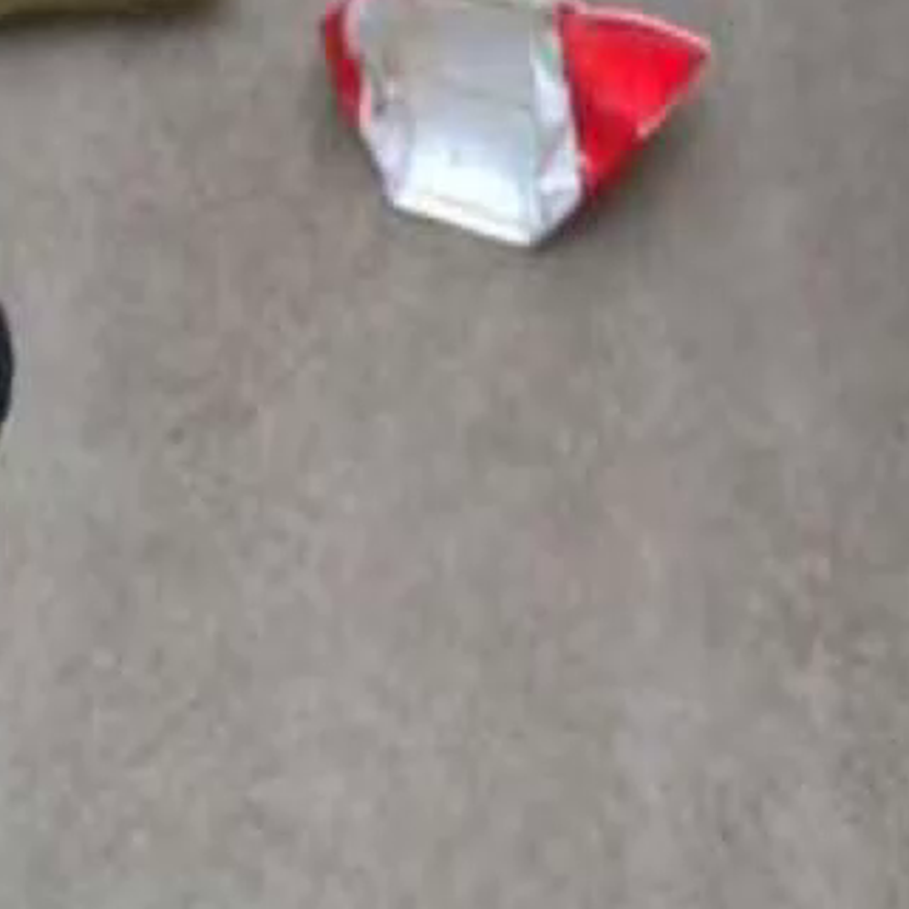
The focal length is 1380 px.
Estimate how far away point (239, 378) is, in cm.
50.4
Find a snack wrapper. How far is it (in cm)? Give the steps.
Position in the image: (494, 103)
Endpoints: (332, 73), (644, 142)
Size in pixels = sqrt((644 - 332)^2 + (142 - 73)^2) = 320 px
Real size ≈ 13.2 cm
Distance = focal length * real size / size in pixels = 1380 * 13.2 / 320 = 56.9 cm
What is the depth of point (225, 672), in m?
0.437
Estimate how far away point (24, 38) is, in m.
0.608
